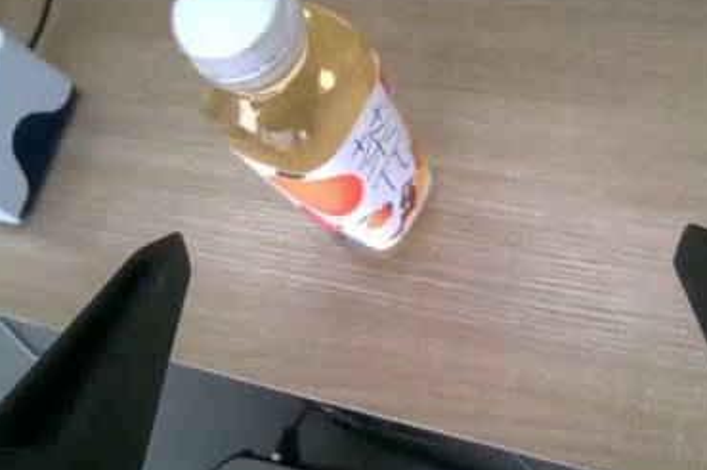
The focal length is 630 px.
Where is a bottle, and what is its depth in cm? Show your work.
Position in the image: (299, 106)
Endpoints: (246, 163), (360, 33)
Size in pixels = √((360 − 246)² + (163 − 33)²) = 173 px
Real size ≈ 6.6 cm
Distance = focal length × real size ÷ size in pixels = 630 × 6.6 ÷ 173 = 24.0 cm
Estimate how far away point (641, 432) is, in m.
0.31
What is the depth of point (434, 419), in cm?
33.1
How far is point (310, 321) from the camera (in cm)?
36.2
